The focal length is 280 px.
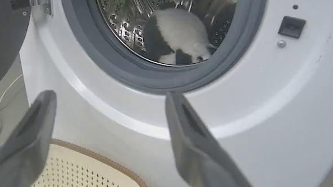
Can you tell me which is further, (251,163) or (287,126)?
(251,163)

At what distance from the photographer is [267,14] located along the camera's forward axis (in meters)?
0.35

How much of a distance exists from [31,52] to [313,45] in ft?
1.71

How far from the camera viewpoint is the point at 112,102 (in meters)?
0.54

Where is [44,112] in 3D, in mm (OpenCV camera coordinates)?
(-42, 7, 90)

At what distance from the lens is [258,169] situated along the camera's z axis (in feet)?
1.42

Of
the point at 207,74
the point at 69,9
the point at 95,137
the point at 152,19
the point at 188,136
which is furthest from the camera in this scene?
the point at 152,19

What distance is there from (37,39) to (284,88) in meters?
0.46

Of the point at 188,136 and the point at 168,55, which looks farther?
the point at 168,55

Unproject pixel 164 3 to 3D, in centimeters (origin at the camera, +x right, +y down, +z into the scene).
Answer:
(-0.6, -24.7, 76.4)

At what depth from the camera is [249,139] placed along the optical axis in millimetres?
415

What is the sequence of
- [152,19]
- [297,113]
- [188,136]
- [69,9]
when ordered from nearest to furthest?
[188,136]
[297,113]
[69,9]
[152,19]

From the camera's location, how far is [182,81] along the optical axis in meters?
0.44

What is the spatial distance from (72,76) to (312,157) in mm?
427

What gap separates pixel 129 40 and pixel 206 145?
0.58m

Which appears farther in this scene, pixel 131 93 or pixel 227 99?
pixel 131 93

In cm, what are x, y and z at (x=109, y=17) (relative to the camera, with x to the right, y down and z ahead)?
(-12.2, -16.6, 58.5)

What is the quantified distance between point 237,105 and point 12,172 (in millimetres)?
378

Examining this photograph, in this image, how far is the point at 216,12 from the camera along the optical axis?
749mm

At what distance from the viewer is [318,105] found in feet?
1.16

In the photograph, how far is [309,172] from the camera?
39.7 centimetres

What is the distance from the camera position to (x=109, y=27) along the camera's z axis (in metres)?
0.57

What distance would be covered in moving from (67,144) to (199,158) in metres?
0.55
